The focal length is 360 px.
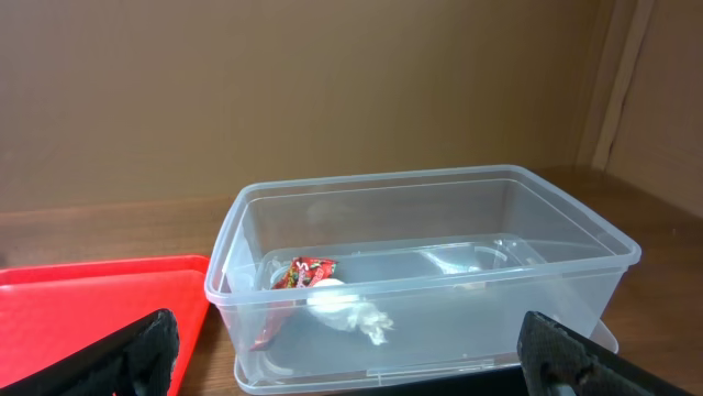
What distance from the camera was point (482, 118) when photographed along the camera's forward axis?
608 millimetres

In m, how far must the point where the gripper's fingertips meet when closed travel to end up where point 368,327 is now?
0.17

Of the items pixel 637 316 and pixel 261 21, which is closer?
pixel 637 316

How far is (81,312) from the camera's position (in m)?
0.36

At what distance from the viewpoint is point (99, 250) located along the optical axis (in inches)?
18.48

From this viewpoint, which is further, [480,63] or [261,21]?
[480,63]

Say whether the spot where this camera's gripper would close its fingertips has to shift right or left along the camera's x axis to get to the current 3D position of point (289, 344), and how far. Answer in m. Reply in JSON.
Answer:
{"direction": "left", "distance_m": 0.043}

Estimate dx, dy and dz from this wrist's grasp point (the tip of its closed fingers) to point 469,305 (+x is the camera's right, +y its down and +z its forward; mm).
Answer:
(86, 42, 156)

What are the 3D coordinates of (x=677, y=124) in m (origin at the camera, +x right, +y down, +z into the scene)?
(0.488, -0.106, 0.524)

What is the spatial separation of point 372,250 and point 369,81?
27.8 centimetres

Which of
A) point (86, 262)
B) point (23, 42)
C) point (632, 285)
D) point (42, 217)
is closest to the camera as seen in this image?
point (632, 285)

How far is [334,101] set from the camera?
1.861 feet

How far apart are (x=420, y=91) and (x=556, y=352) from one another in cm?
54.2

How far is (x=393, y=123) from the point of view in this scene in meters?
0.59

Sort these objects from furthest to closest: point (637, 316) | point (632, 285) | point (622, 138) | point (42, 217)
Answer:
point (622, 138) > point (42, 217) > point (632, 285) > point (637, 316)

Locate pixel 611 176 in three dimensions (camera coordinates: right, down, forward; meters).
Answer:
(0.467, -0.036, 0.626)

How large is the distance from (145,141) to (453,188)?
0.47 m

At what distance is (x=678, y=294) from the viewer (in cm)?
36.0

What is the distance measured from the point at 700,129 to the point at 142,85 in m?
0.80

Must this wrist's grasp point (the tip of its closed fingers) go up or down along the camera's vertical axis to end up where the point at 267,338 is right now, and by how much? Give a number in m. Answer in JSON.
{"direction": "down", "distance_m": 0.068}

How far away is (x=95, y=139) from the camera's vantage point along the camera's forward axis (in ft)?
1.80

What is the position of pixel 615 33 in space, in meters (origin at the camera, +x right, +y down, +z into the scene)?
(0.434, -0.264, 0.572)

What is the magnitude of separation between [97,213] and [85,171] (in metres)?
0.07

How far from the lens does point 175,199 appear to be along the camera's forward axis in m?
0.60

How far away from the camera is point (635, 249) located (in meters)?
0.25

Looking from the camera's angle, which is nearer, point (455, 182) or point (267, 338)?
point (267, 338)

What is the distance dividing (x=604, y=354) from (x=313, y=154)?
0.55 meters
